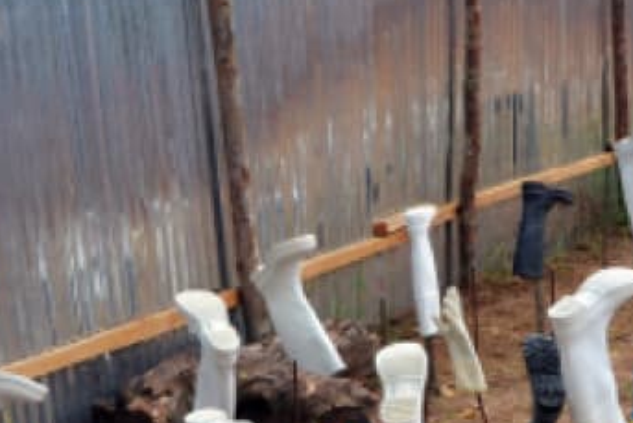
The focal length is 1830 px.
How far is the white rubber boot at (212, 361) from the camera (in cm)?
566.0
